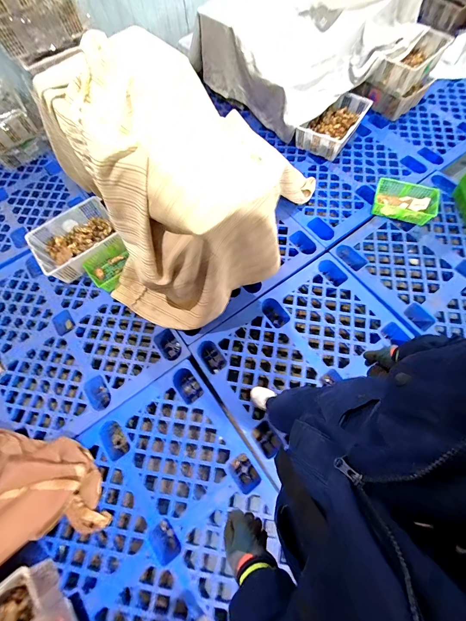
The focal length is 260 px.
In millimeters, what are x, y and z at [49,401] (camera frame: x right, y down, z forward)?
(-942, 465, 1341)

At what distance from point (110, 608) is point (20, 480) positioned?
63.1cm

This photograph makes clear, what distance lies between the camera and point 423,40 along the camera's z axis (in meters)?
1.54

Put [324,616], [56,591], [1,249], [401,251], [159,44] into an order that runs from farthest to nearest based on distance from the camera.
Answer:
[1,249] > [401,251] > [56,591] > [159,44] > [324,616]

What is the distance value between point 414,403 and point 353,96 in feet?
6.53

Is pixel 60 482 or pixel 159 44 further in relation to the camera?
pixel 60 482

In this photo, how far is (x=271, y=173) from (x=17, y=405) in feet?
5.73

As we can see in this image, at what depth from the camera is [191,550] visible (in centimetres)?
106.6

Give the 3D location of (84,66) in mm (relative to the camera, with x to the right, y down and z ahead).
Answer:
(-453, -744, 798)

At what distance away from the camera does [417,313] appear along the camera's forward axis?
136.0 cm

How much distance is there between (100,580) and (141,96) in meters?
1.89

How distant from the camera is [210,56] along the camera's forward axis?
1.65 m

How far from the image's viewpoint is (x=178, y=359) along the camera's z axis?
138.9 cm

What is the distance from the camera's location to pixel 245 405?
1.25 m

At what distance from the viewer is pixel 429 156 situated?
1.61 m

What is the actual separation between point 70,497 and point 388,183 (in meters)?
2.24

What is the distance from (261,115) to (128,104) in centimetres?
117.9

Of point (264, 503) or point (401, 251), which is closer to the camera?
point (264, 503)

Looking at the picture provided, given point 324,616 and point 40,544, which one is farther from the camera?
point 40,544

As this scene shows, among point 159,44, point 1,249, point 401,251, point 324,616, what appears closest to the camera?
point 324,616

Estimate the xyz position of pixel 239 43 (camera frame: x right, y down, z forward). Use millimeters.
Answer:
(35, -1513, 1481)

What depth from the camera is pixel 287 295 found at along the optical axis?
1.44 metres

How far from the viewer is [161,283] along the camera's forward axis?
1.12m
